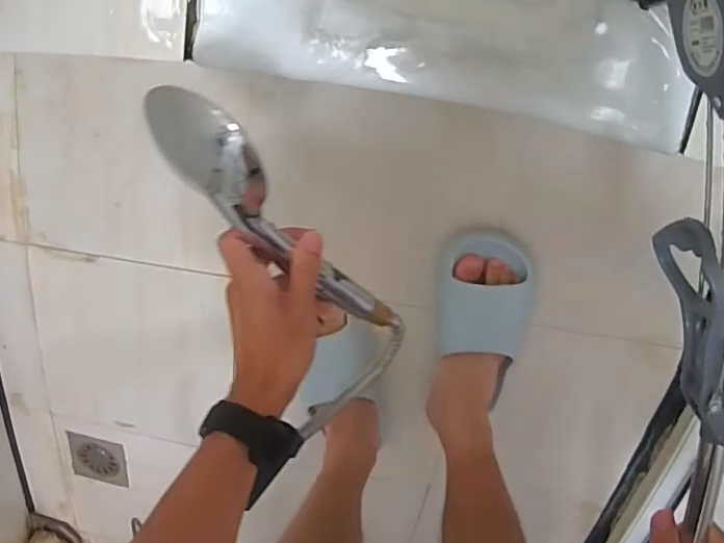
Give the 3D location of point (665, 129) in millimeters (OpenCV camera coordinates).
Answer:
(256, -120, 487)

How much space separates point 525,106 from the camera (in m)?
0.494

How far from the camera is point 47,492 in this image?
37.53 inches

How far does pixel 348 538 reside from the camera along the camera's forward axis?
653 mm

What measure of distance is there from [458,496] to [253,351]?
11.80 inches

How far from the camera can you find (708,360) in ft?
1.061

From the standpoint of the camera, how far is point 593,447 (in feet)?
2.715

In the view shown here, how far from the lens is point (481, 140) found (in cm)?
64.4

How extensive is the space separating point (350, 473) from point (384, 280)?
0.223 metres

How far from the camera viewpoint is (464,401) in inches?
26.95

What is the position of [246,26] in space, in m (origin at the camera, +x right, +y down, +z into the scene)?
(-0.091, -0.197, 0.479)

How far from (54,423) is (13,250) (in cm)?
30.5

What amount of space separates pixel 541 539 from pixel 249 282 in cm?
73.3

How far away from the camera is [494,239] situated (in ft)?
2.247

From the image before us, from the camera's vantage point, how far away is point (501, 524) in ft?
1.915

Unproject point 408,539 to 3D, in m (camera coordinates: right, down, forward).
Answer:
(0.074, 0.406, 0.909)
